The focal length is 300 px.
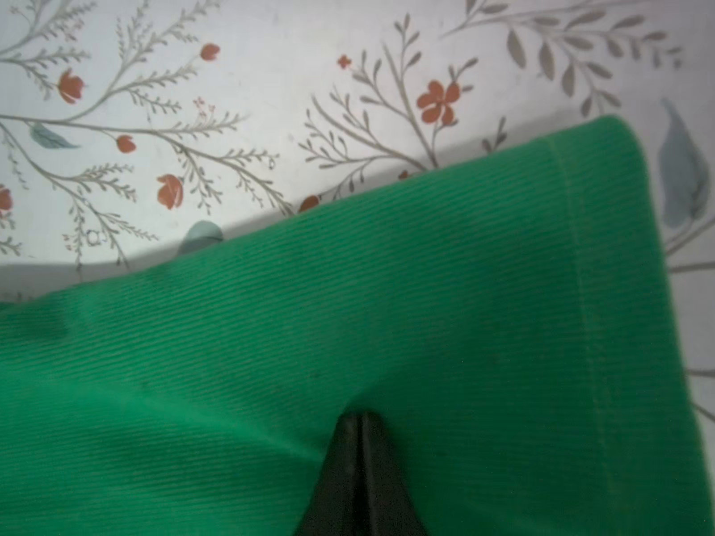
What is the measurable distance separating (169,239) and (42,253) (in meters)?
0.06

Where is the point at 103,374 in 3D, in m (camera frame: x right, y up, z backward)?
(-0.085, -0.034, -0.103)

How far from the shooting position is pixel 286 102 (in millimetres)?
100

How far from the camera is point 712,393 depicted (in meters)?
0.09

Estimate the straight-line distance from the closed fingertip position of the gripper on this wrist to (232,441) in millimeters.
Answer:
42

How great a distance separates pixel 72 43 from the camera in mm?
113

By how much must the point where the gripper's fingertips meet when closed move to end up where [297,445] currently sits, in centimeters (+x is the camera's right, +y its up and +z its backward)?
(-1.9, -0.4, 0.0)

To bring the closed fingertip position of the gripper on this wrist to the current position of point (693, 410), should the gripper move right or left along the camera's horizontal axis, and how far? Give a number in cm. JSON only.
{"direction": "right", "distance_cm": 9.0}

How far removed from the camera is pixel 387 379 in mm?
88

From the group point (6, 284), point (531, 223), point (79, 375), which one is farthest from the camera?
point (6, 284)

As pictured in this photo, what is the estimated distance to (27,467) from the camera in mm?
111

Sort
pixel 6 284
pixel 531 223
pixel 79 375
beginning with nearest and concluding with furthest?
pixel 531 223 < pixel 79 375 < pixel 6 284

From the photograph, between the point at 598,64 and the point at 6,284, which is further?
the point at 6,284

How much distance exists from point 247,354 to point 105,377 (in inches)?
2.03

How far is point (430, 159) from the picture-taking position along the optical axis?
0.09 meters

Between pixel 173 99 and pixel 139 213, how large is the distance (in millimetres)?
41

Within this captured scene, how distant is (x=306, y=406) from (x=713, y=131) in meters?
0.14

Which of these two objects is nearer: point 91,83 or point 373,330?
point 373,330

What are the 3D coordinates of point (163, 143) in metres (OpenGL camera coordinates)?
(-0.071, 0.042, -0.109)

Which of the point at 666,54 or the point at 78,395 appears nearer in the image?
the point at 666,54

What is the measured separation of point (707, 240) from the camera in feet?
0.27

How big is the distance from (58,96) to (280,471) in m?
0.15

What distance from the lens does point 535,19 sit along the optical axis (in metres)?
0.09

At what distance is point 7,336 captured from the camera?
0.361 feet

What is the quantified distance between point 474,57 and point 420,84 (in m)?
0.02

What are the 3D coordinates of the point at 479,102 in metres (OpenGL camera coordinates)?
(0.037, 0.047, -0.090)

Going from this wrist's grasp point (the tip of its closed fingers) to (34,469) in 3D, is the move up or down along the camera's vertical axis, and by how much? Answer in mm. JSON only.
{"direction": "down", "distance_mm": 19}
